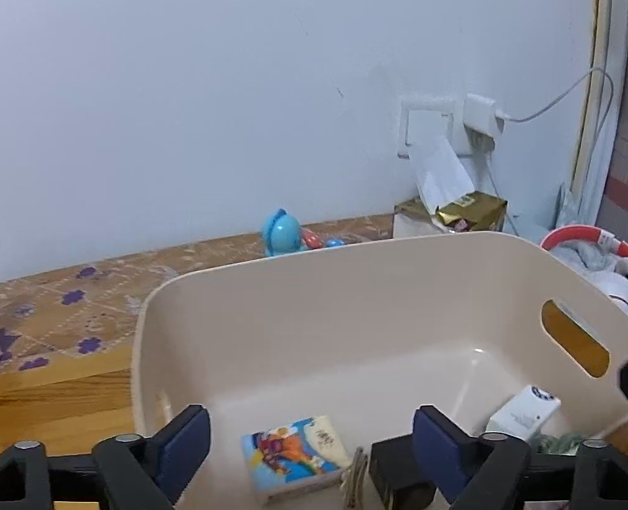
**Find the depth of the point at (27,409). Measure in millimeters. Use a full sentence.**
The camera is separated from the point at (27,409) by 328 mm.

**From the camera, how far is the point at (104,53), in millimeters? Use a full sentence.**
From the viewpoint of this photo, the point at (104,53) is 460 mm away.

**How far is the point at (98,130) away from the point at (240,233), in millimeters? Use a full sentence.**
The point at (240,233) lies at a distance from the point at (98,130) of about 237 mm.

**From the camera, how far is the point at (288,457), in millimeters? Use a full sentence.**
The depth at the point at (288,457) is 276 mm.

